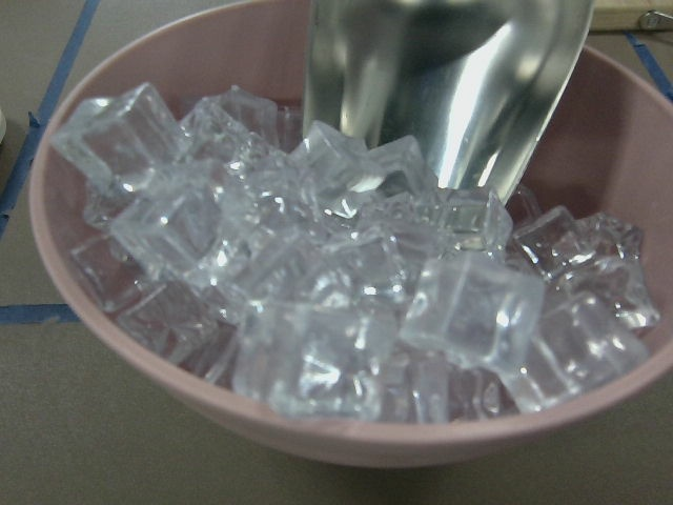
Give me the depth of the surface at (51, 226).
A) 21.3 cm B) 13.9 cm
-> B) 13.9 cm
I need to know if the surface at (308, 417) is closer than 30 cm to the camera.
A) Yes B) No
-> A) Yes
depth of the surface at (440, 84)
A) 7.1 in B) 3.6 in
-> A) 7.1 in
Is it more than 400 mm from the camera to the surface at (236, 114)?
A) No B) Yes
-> A) No
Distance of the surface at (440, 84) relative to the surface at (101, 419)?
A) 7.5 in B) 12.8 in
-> A) 7.5 in
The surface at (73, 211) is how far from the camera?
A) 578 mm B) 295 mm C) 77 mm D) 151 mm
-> D) 151 mm
